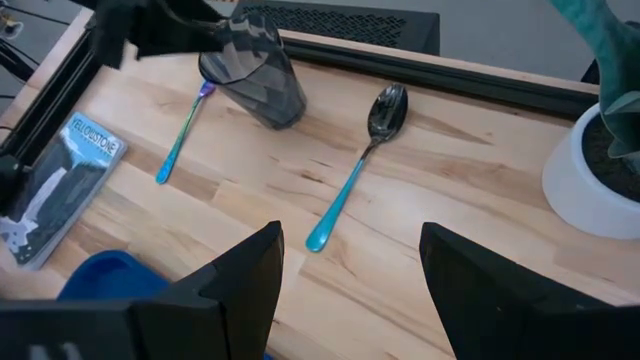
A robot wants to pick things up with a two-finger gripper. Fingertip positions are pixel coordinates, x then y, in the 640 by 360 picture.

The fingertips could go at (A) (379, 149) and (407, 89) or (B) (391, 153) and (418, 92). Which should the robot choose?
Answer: A

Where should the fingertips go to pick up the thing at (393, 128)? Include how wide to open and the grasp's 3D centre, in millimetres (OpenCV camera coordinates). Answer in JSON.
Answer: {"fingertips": [[359, 113], [419, 121]], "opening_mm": 71, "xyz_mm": [72, -76, 372]}

